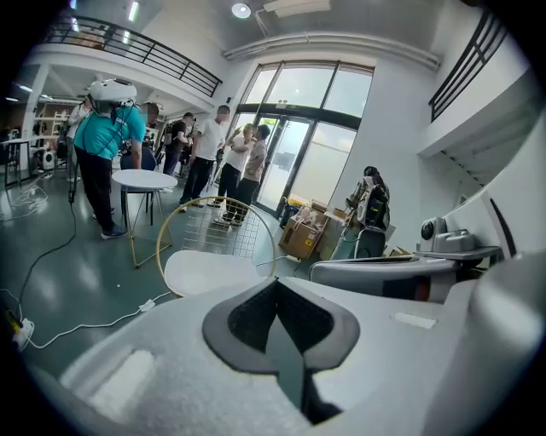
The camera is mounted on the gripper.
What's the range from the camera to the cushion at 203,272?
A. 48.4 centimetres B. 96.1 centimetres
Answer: A
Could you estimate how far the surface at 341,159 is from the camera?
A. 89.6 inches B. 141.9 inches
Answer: A
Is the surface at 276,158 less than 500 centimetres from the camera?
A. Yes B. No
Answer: A
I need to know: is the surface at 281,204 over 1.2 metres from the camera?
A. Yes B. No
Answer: A
